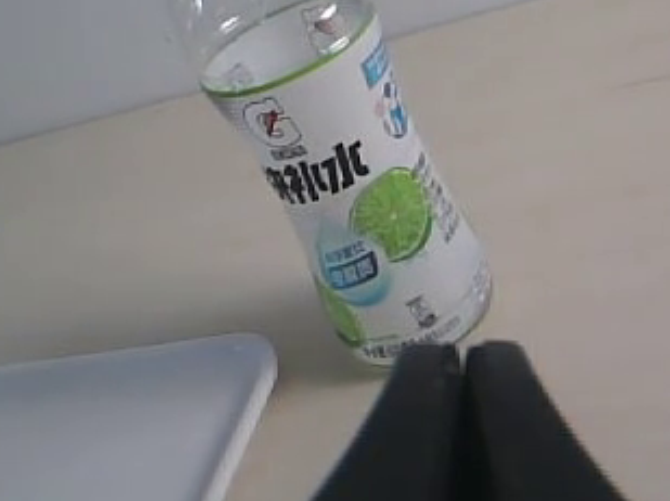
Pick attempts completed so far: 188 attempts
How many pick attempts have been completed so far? 188 pick attempts have been completed so far.
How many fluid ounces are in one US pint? 16 fluid ounces
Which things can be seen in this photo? In view are a labelled drink bottle, a flat white tray-like object, a light wooden surface, a pale wall and dark gripper fingers.
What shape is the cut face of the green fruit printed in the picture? The cut face of the fruit is round.
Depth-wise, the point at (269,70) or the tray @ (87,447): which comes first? The point at (269,70).
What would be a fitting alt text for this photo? A clear drink bottle with a white and green label stands on a pale wooden surface beside a flat white object, with a dark gripper in front.
